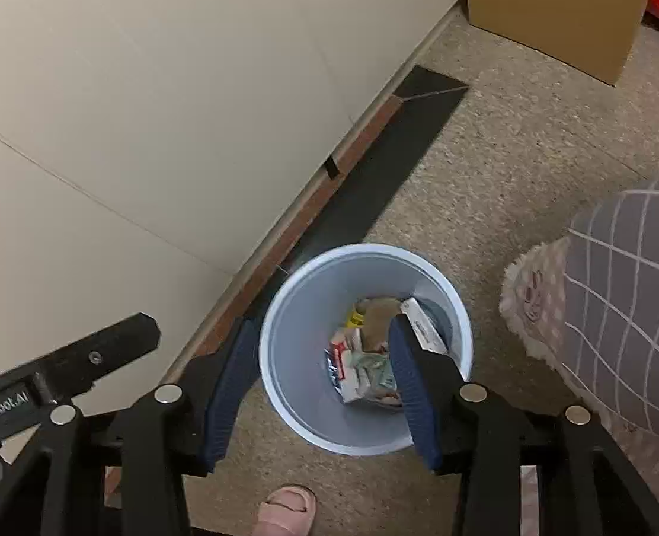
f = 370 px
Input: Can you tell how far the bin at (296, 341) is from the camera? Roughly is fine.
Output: 51cm
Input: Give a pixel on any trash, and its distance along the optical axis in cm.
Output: (367, 365), 57cm
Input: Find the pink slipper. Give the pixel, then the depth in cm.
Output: (284, 519), 57cm
